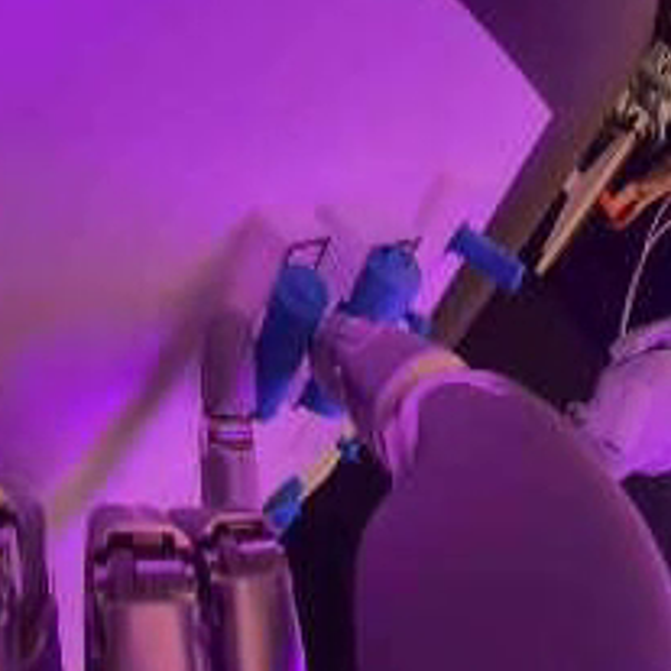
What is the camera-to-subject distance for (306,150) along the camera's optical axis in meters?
0.114

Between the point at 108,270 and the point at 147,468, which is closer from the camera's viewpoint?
the point at 108,270

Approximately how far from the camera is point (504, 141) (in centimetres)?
24.0

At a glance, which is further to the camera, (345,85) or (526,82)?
(526,82)

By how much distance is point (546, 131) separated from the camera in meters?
0.313

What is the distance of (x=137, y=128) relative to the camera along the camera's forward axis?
7.2 cm

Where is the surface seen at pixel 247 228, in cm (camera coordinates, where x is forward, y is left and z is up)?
(11.4, 2.3, 2.3)

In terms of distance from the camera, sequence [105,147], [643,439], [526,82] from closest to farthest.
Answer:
[105,147] < [526,82] < [643,439]

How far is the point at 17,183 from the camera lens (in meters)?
0.058

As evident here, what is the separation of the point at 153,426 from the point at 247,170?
7.2 centimetres

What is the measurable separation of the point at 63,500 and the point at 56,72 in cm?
9.7

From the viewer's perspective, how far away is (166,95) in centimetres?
7.3

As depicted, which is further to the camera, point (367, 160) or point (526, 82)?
point (526, 82)

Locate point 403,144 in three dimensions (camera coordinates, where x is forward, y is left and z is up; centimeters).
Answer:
(15.2, -2.4, 5.5)

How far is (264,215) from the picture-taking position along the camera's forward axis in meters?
0.116

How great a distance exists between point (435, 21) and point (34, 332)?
0.125m

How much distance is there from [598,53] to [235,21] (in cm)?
34.8

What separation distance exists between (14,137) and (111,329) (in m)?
0.046

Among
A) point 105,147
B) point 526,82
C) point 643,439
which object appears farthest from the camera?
point 643,439

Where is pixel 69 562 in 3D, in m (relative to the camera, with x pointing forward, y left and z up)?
(0.127, 0.096, -0.061)

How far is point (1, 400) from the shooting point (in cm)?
7.4

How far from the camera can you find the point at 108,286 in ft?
0.281
